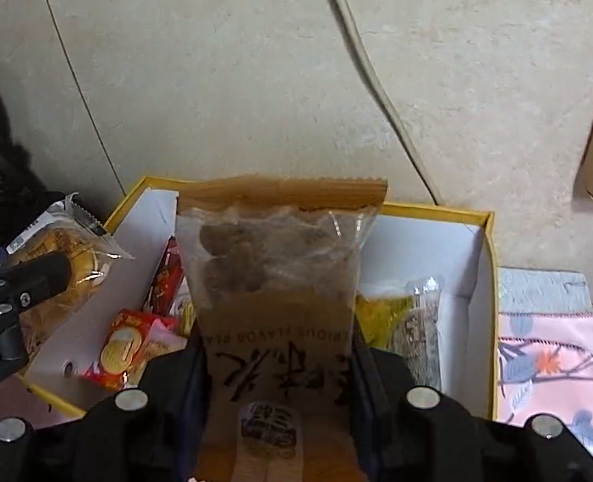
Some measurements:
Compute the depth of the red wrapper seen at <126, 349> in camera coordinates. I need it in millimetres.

330 millimetres

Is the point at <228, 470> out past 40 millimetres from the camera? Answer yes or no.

yes

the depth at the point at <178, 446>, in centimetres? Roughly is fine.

7 centimetres

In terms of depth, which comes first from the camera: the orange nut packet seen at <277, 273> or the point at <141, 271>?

the orange nut packet seen at <277, 273>

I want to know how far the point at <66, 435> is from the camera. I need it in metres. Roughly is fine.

0.07 metres

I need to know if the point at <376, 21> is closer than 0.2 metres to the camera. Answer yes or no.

no

